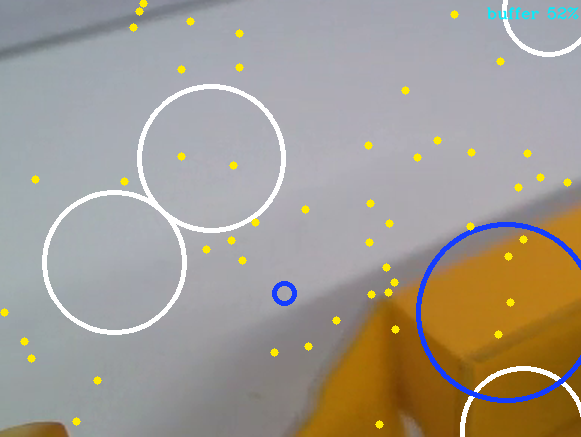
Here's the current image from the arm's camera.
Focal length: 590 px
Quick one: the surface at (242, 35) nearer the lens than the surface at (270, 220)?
No
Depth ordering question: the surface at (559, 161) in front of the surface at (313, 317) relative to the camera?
No
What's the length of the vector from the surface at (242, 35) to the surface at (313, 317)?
27.3 cm
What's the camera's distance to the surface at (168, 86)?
43.4 cm
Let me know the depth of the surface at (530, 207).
33.2 cm
